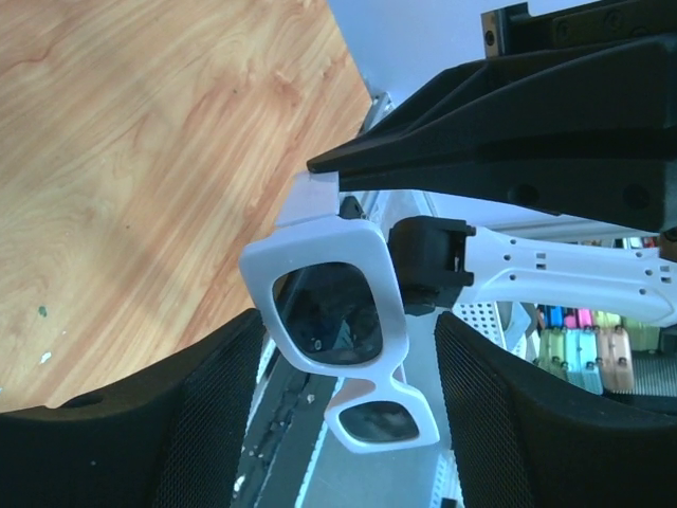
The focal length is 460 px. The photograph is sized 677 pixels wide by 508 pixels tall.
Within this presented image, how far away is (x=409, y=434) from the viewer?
0.20 metres

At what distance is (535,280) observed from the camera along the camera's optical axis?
393 millimetres

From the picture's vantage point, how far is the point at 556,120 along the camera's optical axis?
0.427 feet

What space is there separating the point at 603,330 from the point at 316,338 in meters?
4.21

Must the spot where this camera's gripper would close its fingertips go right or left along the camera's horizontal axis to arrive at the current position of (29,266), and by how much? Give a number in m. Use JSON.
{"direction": "left", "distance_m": 0.170}

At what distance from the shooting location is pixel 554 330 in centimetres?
387.3

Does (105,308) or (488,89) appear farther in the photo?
(105,308)

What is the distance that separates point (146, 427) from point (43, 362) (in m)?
0.23

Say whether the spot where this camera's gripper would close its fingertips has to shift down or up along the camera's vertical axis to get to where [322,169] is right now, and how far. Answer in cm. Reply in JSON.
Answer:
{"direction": "up", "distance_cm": 5.2}

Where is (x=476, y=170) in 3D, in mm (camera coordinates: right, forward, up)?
(46, 152, 28)

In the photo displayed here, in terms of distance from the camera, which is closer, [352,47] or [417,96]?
[417,96]

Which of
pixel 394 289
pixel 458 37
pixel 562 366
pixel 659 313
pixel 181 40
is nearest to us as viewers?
pixel 394 289

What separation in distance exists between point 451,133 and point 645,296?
32.6cm

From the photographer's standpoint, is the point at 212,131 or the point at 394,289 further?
the point at 212,131

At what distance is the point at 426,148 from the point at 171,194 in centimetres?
23.2

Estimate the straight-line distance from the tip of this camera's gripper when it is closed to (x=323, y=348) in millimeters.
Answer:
16

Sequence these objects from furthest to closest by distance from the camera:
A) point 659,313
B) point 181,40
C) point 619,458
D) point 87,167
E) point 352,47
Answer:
point 352,47 > point 659,313 > point 181,40 > point 87,167 > point 619,458

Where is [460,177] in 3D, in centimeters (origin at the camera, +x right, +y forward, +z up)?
(4.2, 15.6, 2.6)

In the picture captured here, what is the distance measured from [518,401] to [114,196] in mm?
286

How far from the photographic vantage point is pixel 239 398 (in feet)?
0.38

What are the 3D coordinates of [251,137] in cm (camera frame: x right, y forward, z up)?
(-7.8, 40.9, 10.4)

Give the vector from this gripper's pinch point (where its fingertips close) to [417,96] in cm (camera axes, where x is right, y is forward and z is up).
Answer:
(3.0, 3.6, 8.4)

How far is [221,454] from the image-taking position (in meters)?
0.10

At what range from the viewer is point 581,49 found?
0.13 metres

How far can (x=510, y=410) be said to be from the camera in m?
0.08

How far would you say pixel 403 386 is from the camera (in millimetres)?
176

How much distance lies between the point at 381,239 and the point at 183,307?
0.24 m
